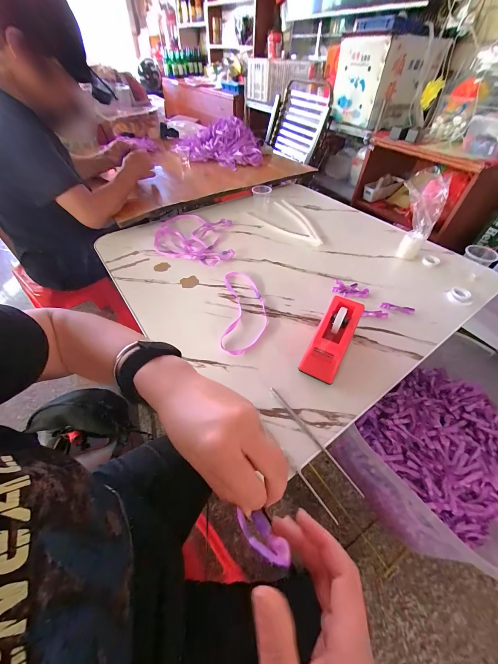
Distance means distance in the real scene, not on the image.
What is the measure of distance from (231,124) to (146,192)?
62.5 centimetres

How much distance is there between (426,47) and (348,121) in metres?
0.423

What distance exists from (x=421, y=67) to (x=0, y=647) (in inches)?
88.77

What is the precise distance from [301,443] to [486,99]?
211.6 centimetres

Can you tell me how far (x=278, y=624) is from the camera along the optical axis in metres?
0.130

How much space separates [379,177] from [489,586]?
6.782 ft

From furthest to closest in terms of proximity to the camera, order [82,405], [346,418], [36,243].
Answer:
[36,243], [82,405], [346,418]

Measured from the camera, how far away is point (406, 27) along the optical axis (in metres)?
1.163

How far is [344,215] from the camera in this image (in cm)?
83.8

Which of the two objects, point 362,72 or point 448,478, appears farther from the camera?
point 362,72

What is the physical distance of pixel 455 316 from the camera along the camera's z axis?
0.522 meters

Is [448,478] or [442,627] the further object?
[442,627]

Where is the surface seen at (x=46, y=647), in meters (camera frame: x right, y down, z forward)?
(-0.116, 0.181, 0.141)

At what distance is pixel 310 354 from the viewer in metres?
0.398

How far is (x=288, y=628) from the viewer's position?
0.130 meters

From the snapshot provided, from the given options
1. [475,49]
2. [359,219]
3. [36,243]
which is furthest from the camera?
[475,49]

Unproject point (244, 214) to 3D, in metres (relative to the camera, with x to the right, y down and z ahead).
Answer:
(-0.014, -0.409, 0.858)

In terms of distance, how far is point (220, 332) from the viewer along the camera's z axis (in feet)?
1.581

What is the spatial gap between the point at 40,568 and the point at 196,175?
4.375ft

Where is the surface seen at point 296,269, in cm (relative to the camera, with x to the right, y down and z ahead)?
(12.3, -16.3, 64.5)

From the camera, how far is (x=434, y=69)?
1.389 metres

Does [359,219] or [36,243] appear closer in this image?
[359,219]

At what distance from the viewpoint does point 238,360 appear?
1.460 feet
